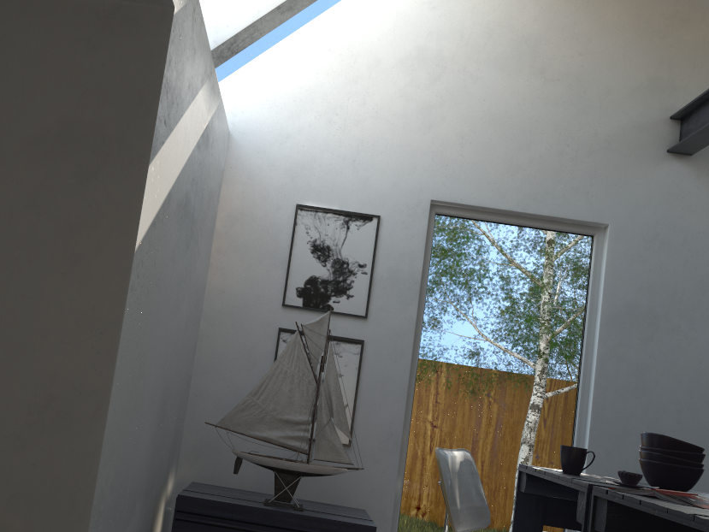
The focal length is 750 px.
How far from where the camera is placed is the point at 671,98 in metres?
4.50

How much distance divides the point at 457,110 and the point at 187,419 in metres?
2.31

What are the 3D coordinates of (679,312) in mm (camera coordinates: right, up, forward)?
(1741, -261, 4294)

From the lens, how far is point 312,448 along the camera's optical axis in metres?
3.99

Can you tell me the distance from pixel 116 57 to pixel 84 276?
729mm

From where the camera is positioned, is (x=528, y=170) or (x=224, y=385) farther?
(x=528, y=170)

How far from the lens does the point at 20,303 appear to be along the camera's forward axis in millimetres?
2245

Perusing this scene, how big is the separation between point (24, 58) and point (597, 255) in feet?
10.4

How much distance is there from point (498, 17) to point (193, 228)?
227cm

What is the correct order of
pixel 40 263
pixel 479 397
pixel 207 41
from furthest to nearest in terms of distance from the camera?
1. pixel 479 397
2. pixel 207 41
3. pixel 40 263

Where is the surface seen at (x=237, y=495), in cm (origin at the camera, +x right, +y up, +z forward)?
(-58, -113, 357)

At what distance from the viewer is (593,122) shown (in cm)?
444

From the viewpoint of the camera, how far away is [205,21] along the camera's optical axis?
130 inches

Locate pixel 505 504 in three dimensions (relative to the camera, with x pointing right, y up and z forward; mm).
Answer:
(797, -1296, 4123)

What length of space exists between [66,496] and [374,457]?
83.6 inches

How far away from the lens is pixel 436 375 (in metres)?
4.21

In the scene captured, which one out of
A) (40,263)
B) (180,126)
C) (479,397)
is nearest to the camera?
(40,263)

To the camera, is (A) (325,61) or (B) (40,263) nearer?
(B) (40,263)

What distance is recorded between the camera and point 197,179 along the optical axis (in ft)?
11.0

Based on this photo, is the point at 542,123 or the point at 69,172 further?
the point at 542,123

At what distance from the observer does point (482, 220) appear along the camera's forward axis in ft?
14.3

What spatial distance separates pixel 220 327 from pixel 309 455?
3.06 ft

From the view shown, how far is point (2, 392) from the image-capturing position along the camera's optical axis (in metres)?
2.19
